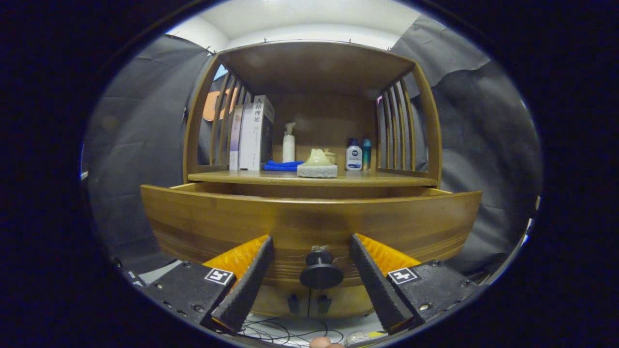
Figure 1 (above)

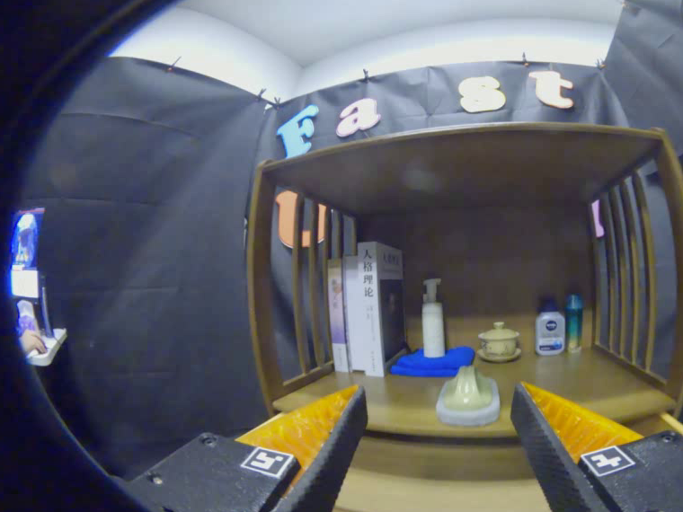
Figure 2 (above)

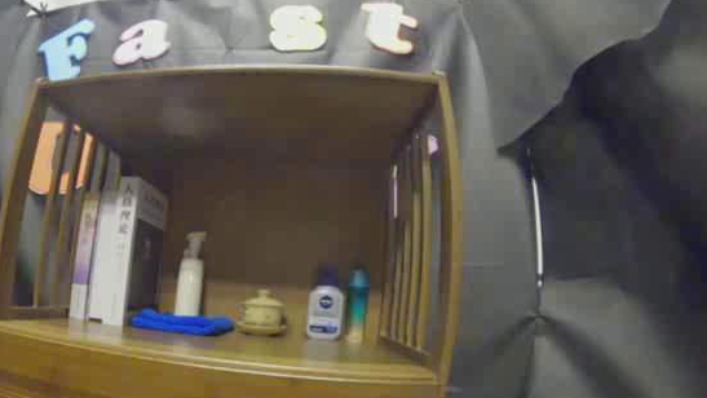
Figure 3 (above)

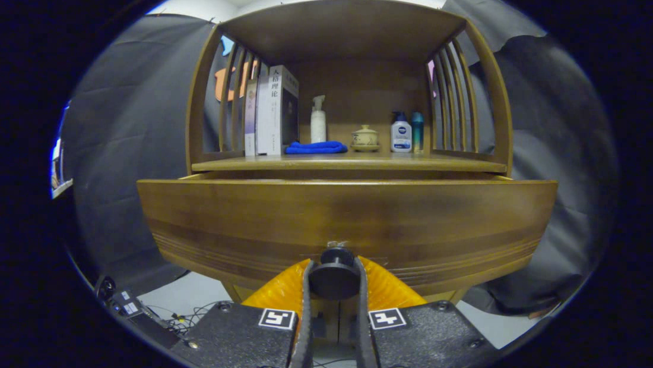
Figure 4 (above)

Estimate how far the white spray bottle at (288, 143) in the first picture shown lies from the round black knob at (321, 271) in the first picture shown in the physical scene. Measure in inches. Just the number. 19.2
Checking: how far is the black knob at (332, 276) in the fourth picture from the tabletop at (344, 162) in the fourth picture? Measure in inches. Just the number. 6.5
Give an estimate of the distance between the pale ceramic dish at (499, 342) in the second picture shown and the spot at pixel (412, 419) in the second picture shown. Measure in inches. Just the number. 10.4
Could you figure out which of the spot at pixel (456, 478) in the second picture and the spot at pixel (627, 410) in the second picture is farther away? spot at pixel (456, 478) in the second picture
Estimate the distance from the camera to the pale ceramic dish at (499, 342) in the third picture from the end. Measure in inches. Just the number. 17.4
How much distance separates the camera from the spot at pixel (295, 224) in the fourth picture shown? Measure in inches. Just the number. 5.4
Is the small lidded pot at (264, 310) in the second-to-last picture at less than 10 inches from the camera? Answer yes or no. no
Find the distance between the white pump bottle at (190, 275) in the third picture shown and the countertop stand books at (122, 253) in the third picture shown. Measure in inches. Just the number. 5.6
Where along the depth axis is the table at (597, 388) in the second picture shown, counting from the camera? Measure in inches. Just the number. 9.1
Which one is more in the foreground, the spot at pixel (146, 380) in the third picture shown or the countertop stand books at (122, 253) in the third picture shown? spot at pixel (146, 380) in the third picture shown
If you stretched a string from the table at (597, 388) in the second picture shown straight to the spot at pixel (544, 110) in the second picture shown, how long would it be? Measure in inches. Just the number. 41.9
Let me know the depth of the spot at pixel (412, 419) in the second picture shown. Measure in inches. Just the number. 11.2
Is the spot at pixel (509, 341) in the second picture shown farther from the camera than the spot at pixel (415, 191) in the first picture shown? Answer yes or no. yes
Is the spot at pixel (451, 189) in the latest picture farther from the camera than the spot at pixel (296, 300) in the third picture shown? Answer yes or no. no
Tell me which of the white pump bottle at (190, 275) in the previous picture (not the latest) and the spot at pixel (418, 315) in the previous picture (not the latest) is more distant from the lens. white pump bottle at (190, 275) in the previous picture (not the latest)
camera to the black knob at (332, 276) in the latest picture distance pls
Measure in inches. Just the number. 4.0
